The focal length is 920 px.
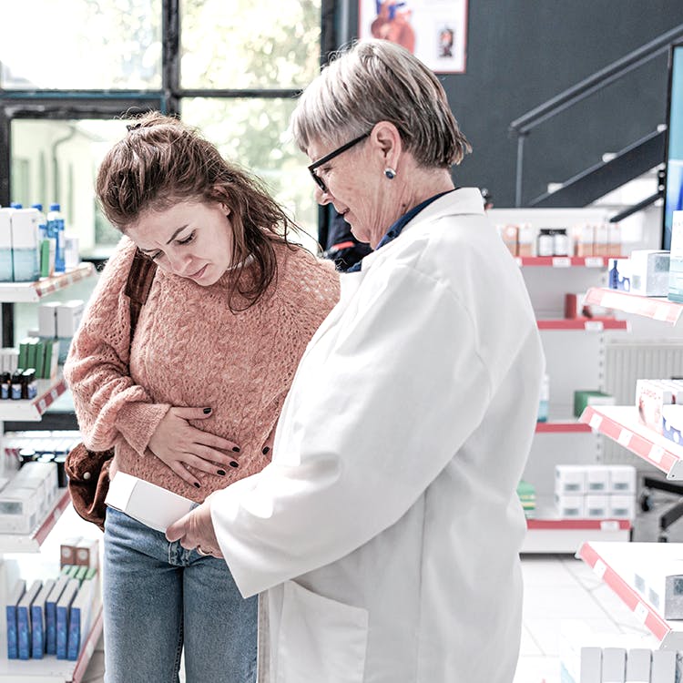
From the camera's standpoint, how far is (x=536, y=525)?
5184 mm

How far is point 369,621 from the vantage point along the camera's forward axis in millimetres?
1456

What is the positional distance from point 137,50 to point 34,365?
4007 millimetres

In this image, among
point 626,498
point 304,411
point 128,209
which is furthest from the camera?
point 626,498

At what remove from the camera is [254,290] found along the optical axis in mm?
1980

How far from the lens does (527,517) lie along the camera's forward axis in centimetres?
512

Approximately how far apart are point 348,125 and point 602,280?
14.6 feet

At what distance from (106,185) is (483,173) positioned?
5.55 metres

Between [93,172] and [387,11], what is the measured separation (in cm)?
252

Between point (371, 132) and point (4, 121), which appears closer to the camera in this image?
point (371, 132)

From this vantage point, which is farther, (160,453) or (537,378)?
(160,453)

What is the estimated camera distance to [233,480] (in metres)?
1.95

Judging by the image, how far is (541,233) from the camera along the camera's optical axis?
17.7ft

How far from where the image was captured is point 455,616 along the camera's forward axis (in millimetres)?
1465

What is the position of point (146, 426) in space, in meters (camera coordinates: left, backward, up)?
(0.41, -1.95, -0.18)

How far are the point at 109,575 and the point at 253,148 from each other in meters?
5.42

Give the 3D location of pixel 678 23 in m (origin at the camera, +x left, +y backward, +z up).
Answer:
(-2.62, -7.14, 2.47)

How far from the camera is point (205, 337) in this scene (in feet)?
6.44

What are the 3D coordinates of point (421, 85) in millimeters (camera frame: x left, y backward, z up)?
(-126, -1455, 405)

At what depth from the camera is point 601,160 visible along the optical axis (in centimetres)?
719

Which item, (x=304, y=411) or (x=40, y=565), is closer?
(x=304, y=411)

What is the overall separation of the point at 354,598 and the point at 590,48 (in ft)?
21.2

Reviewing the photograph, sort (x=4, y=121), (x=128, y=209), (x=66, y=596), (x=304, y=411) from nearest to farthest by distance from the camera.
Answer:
(x=304, y=411), (x=128, y=209), (x=66, y=596), (x=4, y=121)
